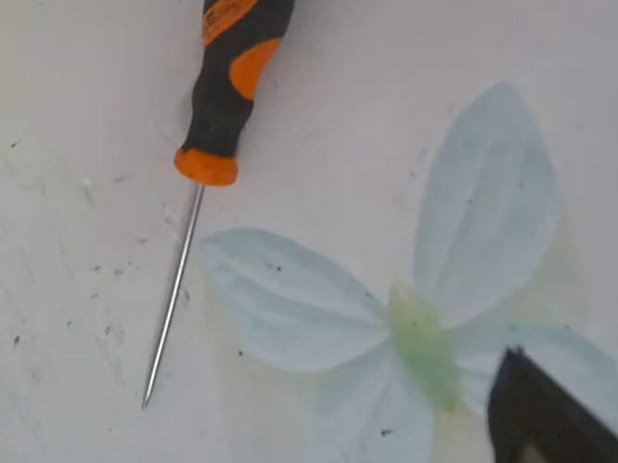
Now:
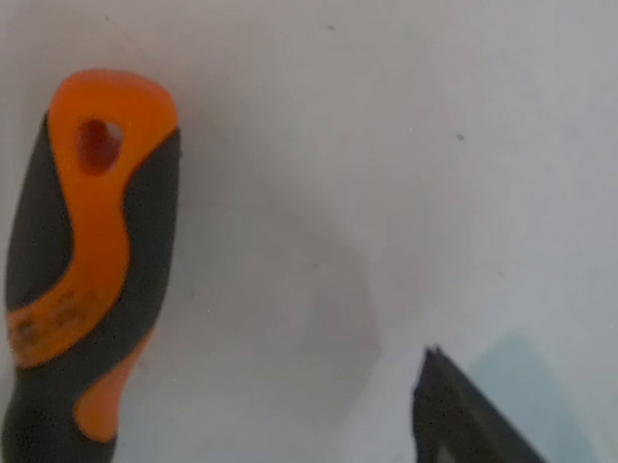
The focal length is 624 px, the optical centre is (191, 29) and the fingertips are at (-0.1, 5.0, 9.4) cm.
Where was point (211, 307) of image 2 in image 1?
[322, 56]
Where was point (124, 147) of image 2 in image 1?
out of view
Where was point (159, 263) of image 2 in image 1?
out of view
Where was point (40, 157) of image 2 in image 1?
out of view
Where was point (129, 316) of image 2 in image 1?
[264, 17]
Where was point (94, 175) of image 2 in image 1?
out of view
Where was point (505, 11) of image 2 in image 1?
out of view
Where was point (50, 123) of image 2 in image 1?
out of view
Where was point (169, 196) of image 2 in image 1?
out of view
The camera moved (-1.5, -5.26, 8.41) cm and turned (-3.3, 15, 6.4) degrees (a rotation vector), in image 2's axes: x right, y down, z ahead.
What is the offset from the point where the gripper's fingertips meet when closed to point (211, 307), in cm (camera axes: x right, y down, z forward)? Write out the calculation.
Same point in image 1: (322, 56)
Lens distortion: small
With the camera's turn undone = (322, 56) rotated by (3.3, -15, -6.4) degrees = (157, 14)
Shift in y = 14 − 307 = -293 px
Pixels from centre = 14 − 29 = -15 px
Depth = (focal length × move down − pixels from centre × move ahead) ÷ shift = (624 × (-5.26) − (-15) × 8.41) ÷ (-293) = (-3282.24 − (-126.15)) ÷ (-293) = -3156.09 ÷ (-293) = 10.8 cm
Right of the camera ≈ 0.4 cm
Down from the camera ≈ 4.5 cm
From the fingertips = (right, down, depth) − fingertips = (0.4, 4.5, 10.8) − (-0.1, 5.0, 9.4) = (0.5, -0.5, 1.4) cm
Between the fingers? maybe
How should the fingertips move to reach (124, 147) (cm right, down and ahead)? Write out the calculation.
Same point in image 1: out of view, so can't triangulate
Estimated depth ≈ 9.3 cm
Right of the camera ≈ -1.0 cm
Down from the camera ≈ 1.6 cm
From the fingertips = (right, down, depth) − fingertips = (-1.0, 1.6, 9.3) − (-0.1, 5.0, 9.4) = (-0.9, -3.4, -0.1) cm
Between the fingers? no
